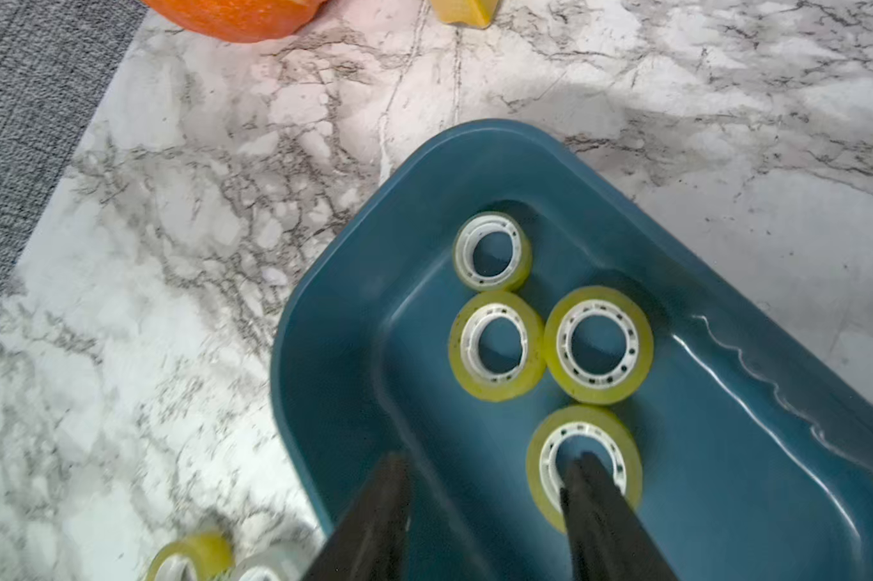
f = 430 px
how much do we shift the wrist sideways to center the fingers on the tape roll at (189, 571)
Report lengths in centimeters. 18.2cm left
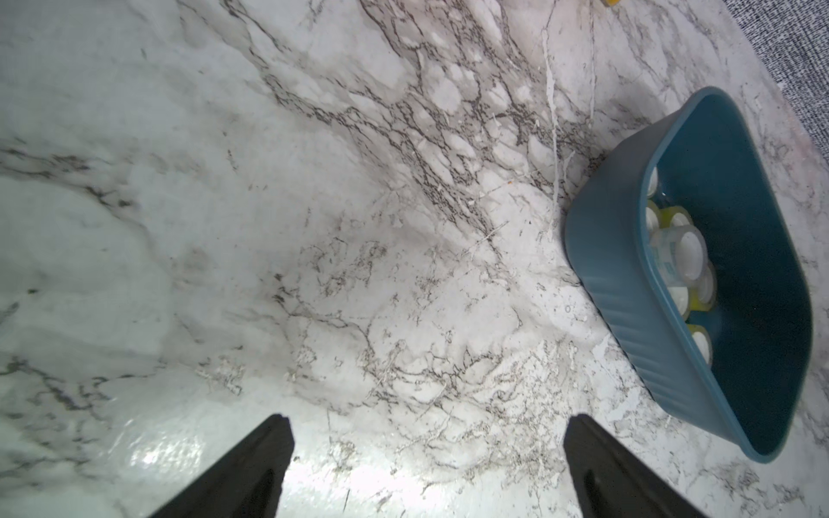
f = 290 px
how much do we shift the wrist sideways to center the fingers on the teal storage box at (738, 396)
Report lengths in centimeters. 27.4cm right
